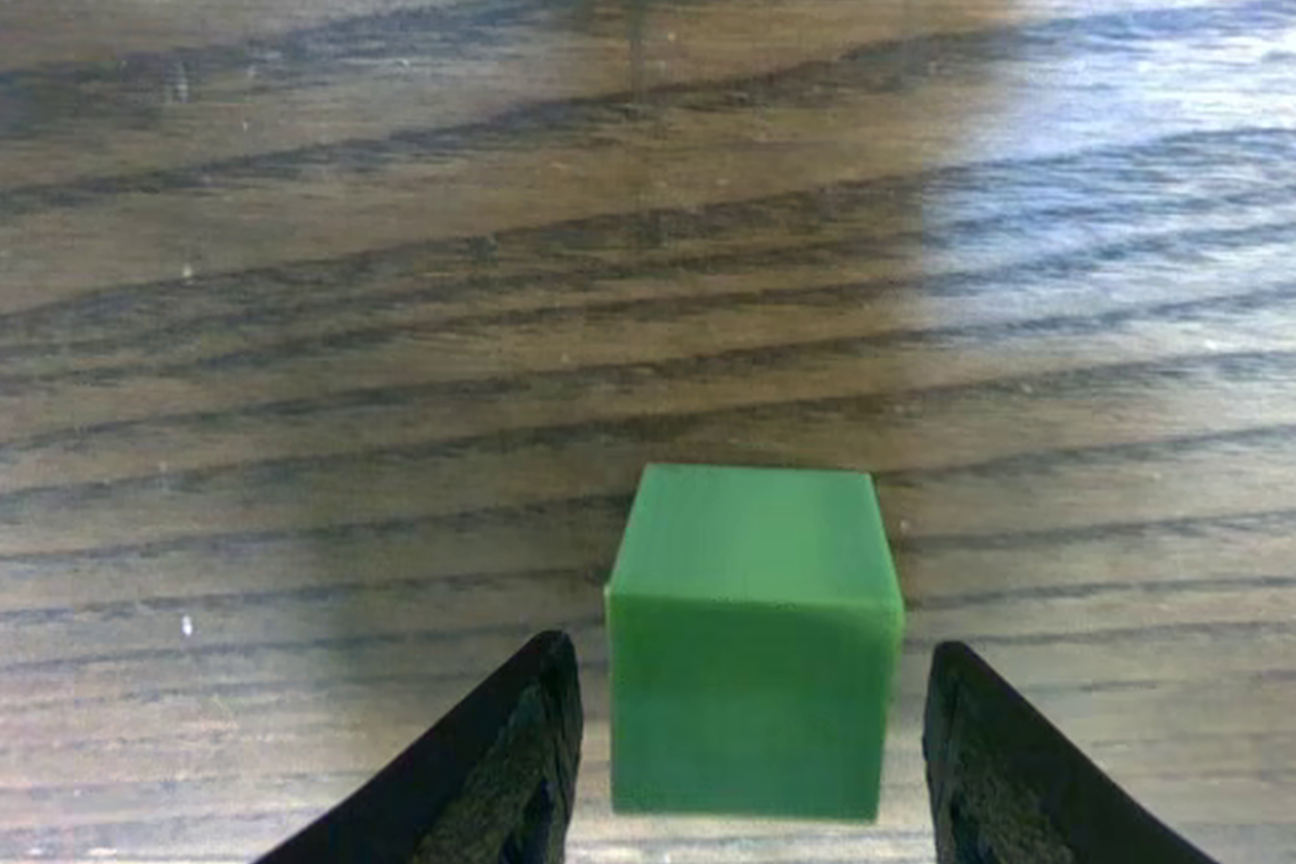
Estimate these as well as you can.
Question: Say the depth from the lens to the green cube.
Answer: Close to 7.6 centimetres.

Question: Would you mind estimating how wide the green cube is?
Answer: Approximately 2.5 centimetres.

